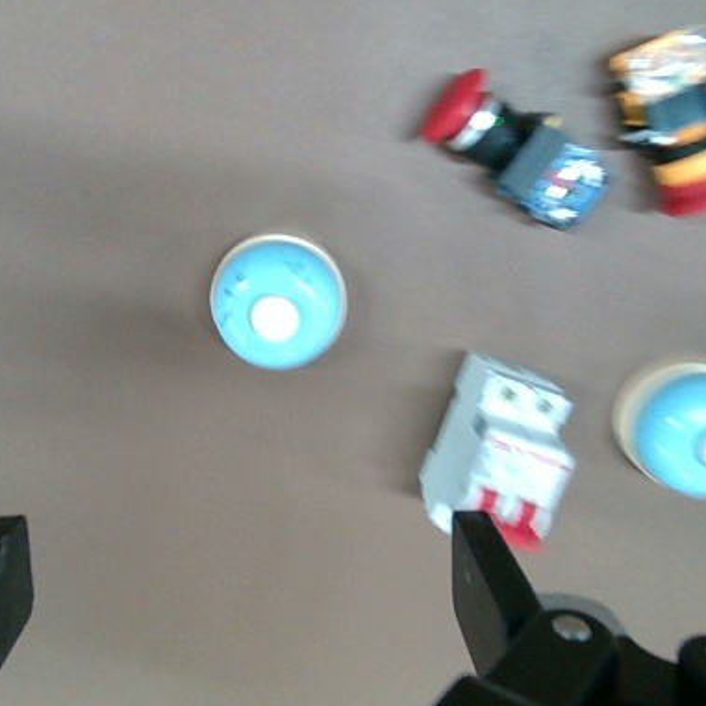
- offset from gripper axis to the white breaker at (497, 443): Right by 0.098 metres, down by 0.029 metres.
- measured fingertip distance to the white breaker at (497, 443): 0.163 metres.
